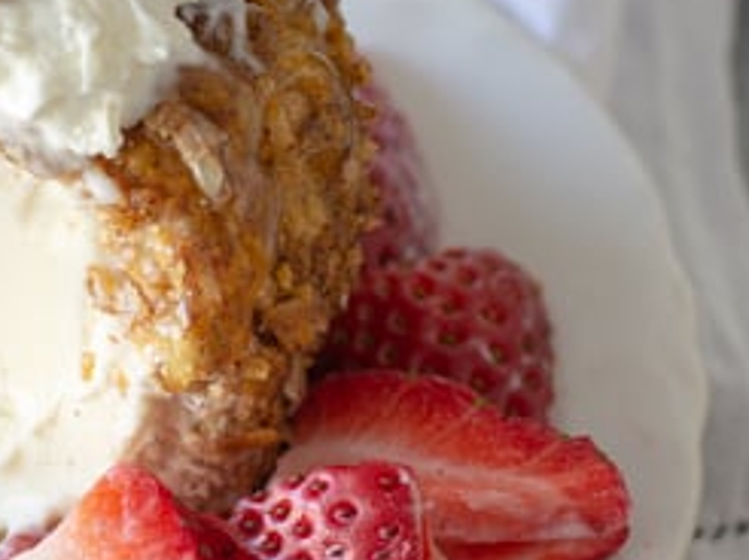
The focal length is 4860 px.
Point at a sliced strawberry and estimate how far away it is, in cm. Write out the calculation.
Pixel: (476, 482)
Edges: (312, 391), (607, 558)
Apparent size = sqrt((607 - 312)**2 + (558 - 391)**2) = 339 px
True size ~ 3.4 cm
Distance = focal length * true size / apparent size = 4860 * 3.4 / 339 = 48.7 cm
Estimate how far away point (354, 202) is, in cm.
51.2
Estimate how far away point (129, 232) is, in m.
0.491
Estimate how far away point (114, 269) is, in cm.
49.5
